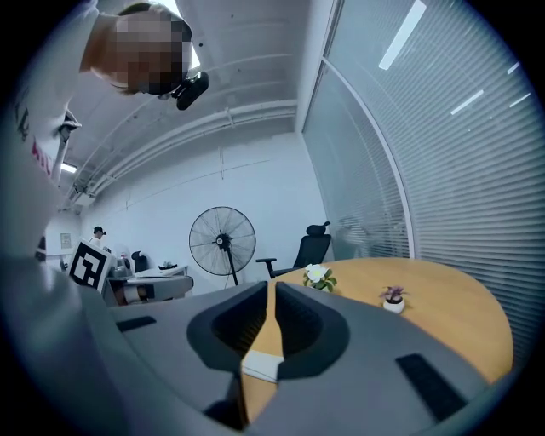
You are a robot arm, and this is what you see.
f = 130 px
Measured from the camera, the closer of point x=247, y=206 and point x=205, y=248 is point x=205, y=248.
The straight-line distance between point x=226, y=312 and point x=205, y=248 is 5 feet.
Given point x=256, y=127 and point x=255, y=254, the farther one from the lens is point x=256, y=127.
